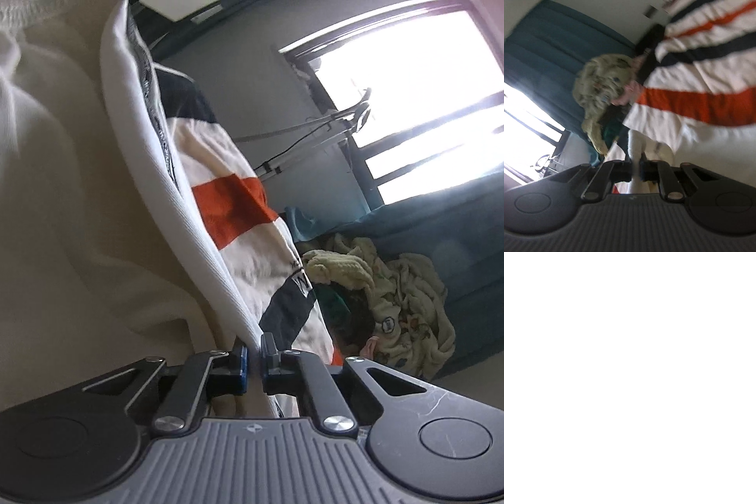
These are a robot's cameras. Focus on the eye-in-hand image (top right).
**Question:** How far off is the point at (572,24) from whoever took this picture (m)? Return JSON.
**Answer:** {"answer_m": 1.491}

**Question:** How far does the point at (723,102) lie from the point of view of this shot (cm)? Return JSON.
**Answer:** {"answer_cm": 26.5}

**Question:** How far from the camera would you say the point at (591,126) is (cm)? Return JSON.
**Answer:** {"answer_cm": 138.6}

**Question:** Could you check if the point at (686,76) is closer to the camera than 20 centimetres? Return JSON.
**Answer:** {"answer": false}

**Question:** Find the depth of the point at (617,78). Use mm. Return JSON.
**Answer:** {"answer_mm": 1264}

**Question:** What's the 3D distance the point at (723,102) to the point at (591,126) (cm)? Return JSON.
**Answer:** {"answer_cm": 126.6}

